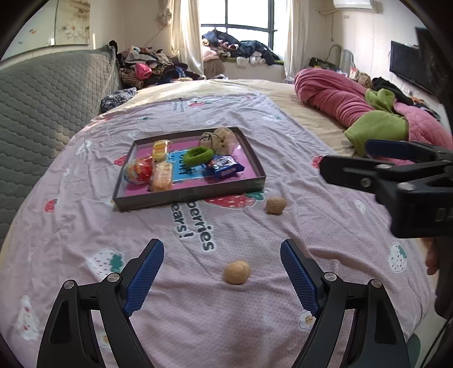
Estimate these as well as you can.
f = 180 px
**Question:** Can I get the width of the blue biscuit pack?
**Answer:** 59 mm

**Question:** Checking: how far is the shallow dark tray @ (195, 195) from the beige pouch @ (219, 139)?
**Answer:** 163 mm

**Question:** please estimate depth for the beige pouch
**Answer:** 406 mm

